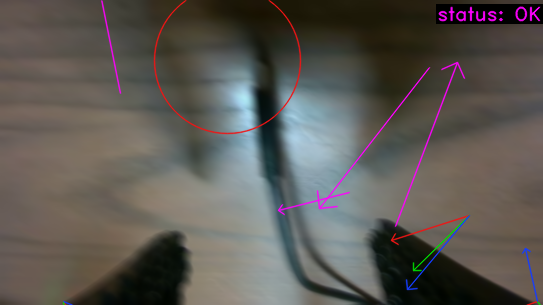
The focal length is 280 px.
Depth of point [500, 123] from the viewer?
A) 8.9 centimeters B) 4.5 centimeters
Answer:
A
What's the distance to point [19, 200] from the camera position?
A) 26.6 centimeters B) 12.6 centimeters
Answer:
B
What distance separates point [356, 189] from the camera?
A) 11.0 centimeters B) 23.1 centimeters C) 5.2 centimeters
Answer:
A
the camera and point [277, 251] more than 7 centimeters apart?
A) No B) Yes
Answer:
B
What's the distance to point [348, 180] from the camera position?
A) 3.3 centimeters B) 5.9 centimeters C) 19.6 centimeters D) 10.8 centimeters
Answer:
D
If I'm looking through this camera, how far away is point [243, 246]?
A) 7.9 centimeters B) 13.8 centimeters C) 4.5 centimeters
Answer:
B
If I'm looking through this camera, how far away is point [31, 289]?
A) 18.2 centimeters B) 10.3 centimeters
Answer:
A
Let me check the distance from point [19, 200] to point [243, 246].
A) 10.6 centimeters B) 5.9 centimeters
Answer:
A
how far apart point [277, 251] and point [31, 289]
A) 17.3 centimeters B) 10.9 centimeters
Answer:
A
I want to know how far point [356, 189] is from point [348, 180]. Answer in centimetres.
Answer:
0.6 centimeters
